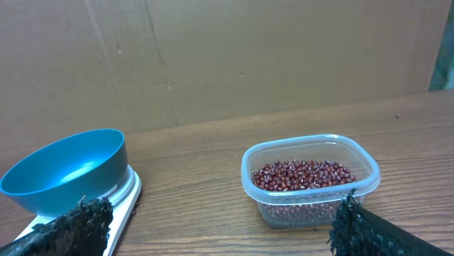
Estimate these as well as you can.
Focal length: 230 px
lateral offset of the scale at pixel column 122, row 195 from the gripper fingers?
(a) left 159 millimeters (b) right 159 millimeters
(a) left 159 millimeters
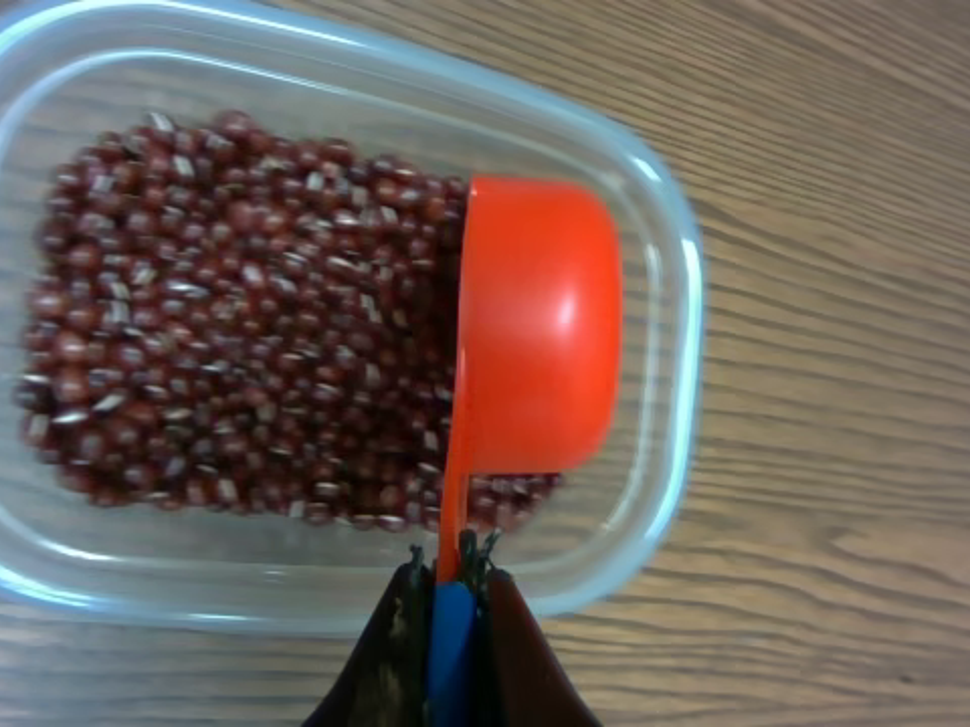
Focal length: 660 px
lateral offset of the scoop from the gripper fingers?
Right 11 millimeters
